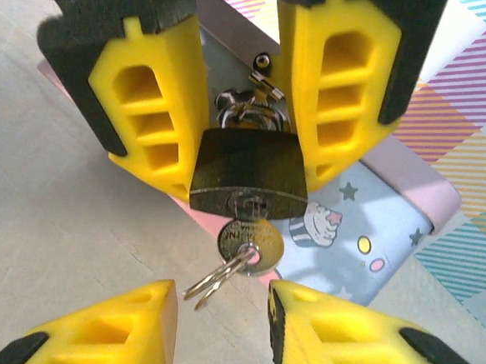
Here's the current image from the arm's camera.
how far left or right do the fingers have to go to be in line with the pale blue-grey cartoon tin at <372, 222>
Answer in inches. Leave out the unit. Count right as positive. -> +2.1
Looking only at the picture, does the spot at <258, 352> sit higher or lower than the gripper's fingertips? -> lower
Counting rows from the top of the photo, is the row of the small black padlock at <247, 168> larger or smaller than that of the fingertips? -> smaller
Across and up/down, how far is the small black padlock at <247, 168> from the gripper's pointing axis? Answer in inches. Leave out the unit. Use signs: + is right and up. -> (+0.3, +1.3)
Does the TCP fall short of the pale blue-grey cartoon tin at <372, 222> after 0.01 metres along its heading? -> yes
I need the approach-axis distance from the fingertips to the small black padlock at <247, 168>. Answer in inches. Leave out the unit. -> 0.6
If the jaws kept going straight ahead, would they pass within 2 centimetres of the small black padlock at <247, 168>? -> no
